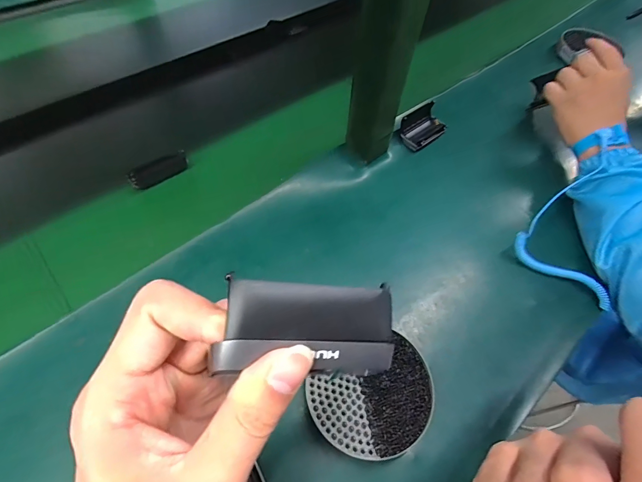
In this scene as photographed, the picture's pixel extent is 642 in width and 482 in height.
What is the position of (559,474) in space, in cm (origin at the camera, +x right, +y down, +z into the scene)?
(9.2, 9.0, 13.8)

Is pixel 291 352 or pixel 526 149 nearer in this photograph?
pixel 291 352

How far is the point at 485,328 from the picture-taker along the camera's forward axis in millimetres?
388

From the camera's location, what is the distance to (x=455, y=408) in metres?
0.336

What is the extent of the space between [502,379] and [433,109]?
386 mm

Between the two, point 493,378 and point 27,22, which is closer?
point 493,378

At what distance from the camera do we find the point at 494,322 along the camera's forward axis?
0.389 metres

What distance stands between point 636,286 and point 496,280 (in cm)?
13.6

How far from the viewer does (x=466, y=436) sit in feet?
1.058

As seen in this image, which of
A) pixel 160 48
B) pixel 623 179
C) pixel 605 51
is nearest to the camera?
pixel 623 179

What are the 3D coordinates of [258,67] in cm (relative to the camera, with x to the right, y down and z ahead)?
(-12.8, -35.1, 72.7)

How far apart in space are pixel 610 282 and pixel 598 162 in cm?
15.0

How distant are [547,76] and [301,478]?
0.629 meters

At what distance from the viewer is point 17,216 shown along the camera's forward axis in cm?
62.4

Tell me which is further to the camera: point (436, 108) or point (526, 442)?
point (436, 108)

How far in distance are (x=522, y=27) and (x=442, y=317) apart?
4.102 ft

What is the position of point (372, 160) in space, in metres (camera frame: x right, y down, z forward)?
(0.071, -0.109, 0.487)

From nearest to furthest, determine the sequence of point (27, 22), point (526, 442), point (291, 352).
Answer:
1. point (291, 352)
2. point (526, 442)
3. point (27, 22)

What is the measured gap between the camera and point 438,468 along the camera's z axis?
0.311m

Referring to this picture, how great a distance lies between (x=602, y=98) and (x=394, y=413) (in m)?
0.459

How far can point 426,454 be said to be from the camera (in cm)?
31.5

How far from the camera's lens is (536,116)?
582 millimetres

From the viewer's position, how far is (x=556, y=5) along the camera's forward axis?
3.487 feet
